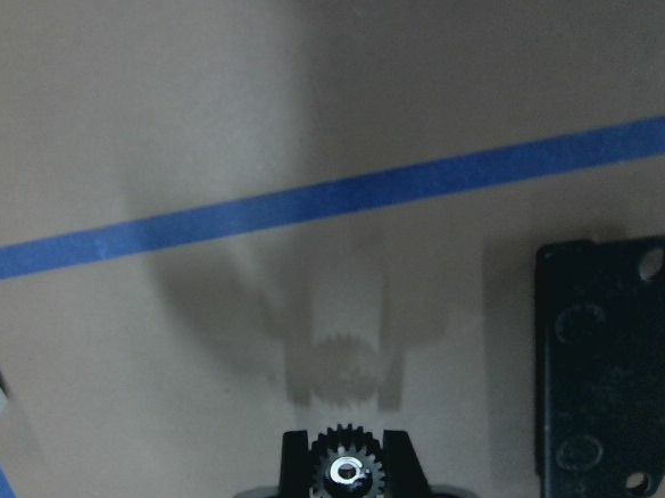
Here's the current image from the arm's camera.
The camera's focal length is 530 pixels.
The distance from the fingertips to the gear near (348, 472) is 11 millimeters.
